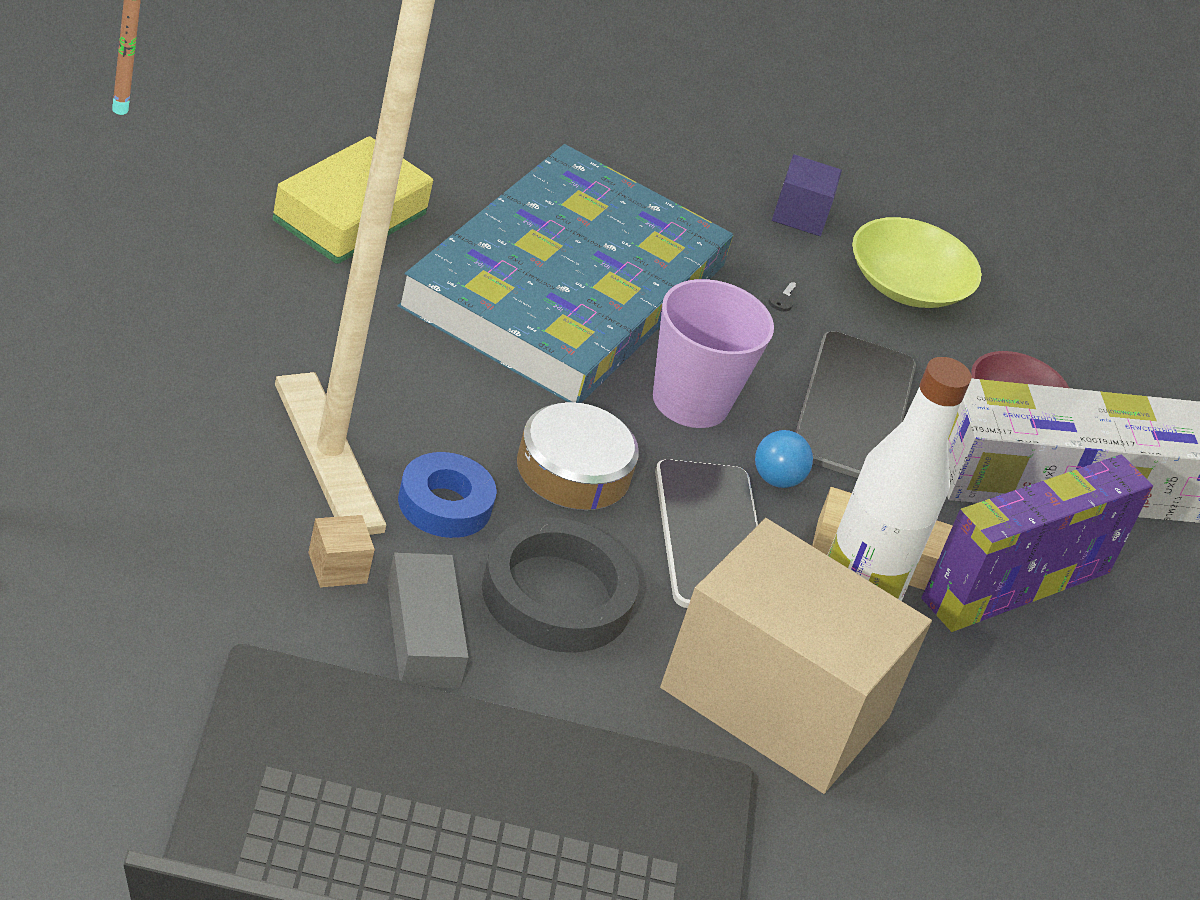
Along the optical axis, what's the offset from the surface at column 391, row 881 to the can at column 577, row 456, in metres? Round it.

0.3 metres

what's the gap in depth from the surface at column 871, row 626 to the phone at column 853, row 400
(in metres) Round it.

0.3 metres

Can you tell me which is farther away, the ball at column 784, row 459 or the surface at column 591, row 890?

the ball at column 784, row 459

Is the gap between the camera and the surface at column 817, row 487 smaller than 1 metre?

no

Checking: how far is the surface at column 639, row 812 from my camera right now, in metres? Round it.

1.6 metres

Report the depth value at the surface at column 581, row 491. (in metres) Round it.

1.8 metres

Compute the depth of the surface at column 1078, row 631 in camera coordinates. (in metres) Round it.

1.8 metres

